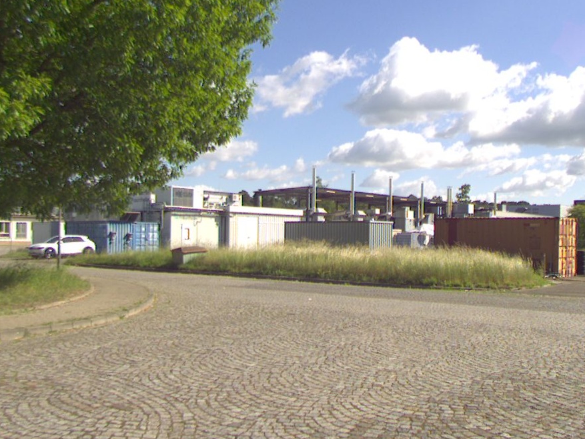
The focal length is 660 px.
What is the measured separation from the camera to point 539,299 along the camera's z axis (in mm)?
17312

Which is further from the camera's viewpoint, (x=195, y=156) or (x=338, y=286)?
(x=338, y=286)

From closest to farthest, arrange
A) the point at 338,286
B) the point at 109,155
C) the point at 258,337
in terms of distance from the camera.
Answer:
the point at 258,337, the point at 109,155, the point at 338,286

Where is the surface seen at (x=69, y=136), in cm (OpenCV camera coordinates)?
(-428, -154, 1281)

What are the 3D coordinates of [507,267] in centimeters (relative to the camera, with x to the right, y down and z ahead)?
(785, 167, 2402)

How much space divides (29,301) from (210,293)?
20.4ft

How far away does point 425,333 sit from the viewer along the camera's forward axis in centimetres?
1058

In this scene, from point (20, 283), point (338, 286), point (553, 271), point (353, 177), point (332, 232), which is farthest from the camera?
point (353, 177)

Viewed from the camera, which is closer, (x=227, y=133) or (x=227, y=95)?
(x=227, y=95)

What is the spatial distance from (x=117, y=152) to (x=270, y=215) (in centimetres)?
4843

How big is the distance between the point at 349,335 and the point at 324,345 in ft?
3.08

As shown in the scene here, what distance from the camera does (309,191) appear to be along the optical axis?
7209 centimetres

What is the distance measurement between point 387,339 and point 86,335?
454 cm

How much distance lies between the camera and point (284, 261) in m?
28.9

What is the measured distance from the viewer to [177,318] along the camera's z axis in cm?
1236

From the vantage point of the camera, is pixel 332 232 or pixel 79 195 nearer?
pixel 79 195

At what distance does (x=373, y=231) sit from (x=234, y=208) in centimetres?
2485

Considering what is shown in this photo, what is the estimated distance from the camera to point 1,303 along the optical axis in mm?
12491

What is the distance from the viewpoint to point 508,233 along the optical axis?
97.4ft

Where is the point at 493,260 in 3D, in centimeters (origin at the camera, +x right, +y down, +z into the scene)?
(755, 148, 2468)

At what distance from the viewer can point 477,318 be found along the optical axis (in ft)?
41.5

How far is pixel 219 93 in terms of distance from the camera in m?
14.0

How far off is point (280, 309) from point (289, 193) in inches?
2422
